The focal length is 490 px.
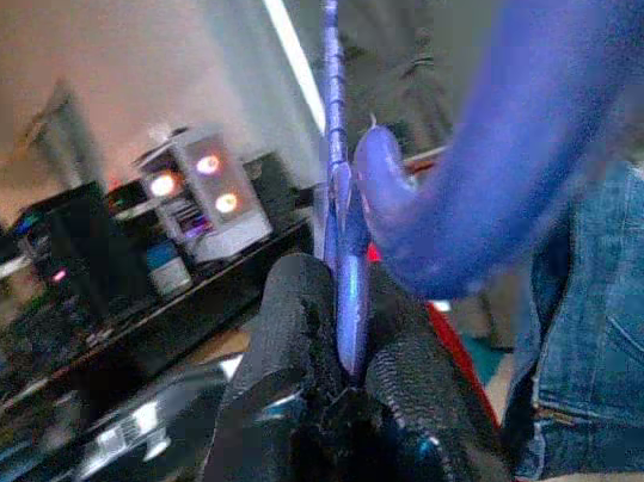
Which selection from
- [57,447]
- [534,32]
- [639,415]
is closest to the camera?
[534,32]

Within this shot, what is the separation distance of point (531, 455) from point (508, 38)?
38.7 centimetres

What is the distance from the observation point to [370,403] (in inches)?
2.42

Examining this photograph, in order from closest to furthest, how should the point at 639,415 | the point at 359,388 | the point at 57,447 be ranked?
the point at 359,388
the point at 57,447
the point at 639,415

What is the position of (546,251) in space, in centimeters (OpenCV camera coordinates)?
(18.3, 0.8, 40.3)

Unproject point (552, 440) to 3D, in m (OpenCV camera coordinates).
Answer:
(0.163, 0.142, 0.346)

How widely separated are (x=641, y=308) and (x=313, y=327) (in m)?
0.307

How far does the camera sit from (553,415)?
0.337 m

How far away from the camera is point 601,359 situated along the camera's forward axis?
0.314m

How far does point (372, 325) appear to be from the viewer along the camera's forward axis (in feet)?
0.225

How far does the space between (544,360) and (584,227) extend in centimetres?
9.7

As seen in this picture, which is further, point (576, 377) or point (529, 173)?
point (576, 377)

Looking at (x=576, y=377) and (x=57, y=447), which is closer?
(x=57, y=447)

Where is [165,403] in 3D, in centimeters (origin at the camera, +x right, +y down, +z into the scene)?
(-5.6, 5.8, 16.8)

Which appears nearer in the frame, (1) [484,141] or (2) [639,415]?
(1) [484,141]

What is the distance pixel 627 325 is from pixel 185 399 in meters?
0.274

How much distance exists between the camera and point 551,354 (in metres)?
0.337

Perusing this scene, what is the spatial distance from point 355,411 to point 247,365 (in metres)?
0.015

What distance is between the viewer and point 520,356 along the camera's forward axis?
442 mm

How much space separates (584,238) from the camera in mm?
344

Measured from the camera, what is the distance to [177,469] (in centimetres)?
16.6

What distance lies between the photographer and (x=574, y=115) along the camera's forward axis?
0.142ft
